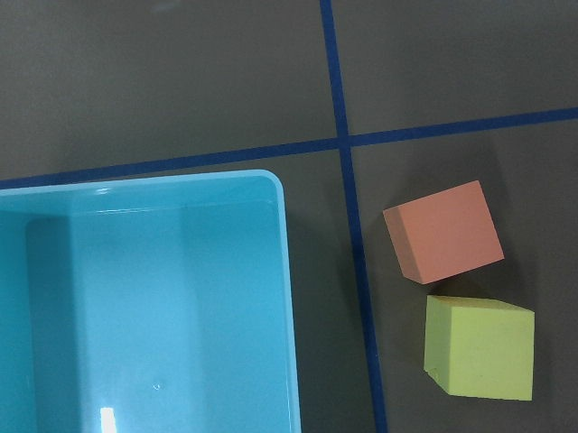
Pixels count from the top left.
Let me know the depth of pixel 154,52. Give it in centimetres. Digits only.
37.7
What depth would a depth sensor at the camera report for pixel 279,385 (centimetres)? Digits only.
36.5
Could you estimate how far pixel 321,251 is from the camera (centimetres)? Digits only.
36.9
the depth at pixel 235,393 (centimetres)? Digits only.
36.5
